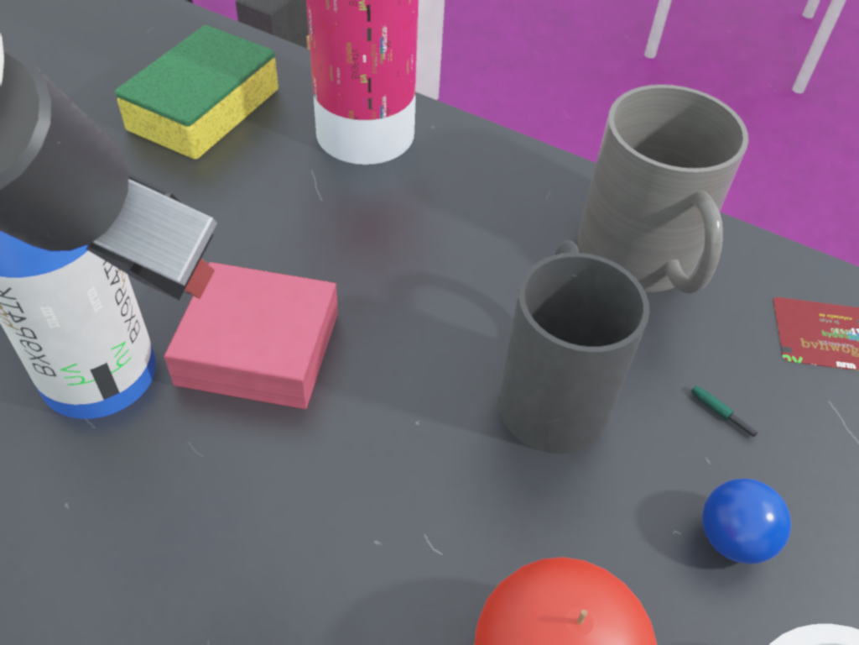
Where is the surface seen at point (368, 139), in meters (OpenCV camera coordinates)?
(-0.045, -0.134, 0.612)

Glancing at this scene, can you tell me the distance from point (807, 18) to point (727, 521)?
232.7 centimetres

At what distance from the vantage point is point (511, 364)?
45.3 cm

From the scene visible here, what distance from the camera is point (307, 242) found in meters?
0.57

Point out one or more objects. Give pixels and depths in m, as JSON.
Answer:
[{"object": "ball", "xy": [747, 521], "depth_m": 0.413}, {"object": "plug", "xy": [721, 409], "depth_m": 0.494}]

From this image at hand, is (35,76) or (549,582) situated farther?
(549,582)

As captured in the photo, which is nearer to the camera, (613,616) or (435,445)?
(613,616)

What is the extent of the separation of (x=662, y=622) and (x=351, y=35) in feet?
1.30

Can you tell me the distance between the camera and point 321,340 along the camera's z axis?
0.50 meters

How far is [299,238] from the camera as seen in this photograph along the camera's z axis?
22.70 inches

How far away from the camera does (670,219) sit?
20.00 inches

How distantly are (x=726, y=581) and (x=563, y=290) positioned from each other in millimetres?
175

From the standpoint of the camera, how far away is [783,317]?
54.9 cm

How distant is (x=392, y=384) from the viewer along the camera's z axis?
503 millimetres

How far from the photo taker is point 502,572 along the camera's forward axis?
1.415 ft

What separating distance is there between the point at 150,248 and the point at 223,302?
0.27m

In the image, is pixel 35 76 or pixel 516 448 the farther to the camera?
pixel 516 448

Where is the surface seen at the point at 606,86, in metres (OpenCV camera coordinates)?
(0.443, -0.588, 2.086)
